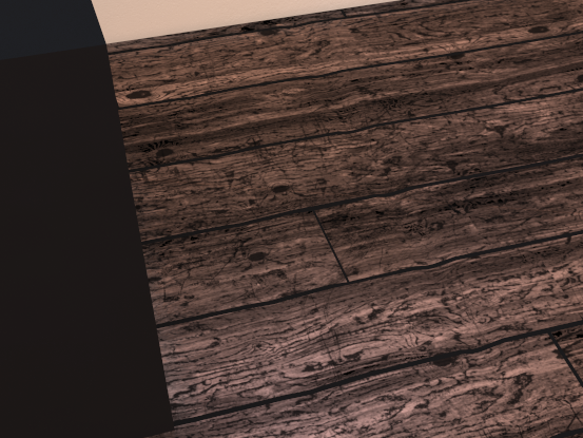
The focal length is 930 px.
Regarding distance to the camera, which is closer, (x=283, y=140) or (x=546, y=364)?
(x=546, y=364)

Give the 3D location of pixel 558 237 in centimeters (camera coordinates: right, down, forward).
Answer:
(52, 4, 181)

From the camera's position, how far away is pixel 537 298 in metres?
1.71

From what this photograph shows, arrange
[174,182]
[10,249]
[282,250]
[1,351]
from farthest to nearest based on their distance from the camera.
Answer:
[174,182], [282,250], [1,351], [10,249]

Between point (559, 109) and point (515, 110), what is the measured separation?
0.34 feet

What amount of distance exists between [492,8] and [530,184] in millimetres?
646

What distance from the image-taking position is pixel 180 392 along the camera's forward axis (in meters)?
1.56

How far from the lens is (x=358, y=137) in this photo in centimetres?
201

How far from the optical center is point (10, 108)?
887 mm

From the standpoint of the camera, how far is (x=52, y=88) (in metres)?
0.88

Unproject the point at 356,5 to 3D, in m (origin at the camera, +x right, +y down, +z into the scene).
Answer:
(0.17, -0.54, 2.36)

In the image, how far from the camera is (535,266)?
1.76 meters

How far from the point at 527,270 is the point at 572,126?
458 mm

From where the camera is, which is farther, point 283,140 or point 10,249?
point 283,140

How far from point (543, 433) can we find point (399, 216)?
20.5 inches

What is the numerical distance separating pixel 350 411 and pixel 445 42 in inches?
42.1

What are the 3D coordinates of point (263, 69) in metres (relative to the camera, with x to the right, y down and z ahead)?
(-0.07, -0.35, 2.16)

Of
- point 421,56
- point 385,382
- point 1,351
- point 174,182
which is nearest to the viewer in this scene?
point 1,351

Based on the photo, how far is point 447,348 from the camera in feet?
5.34

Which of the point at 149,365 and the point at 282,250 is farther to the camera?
the point at 282,250

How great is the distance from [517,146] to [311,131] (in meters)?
0.44

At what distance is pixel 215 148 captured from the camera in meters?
1.97

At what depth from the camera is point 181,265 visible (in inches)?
68.7
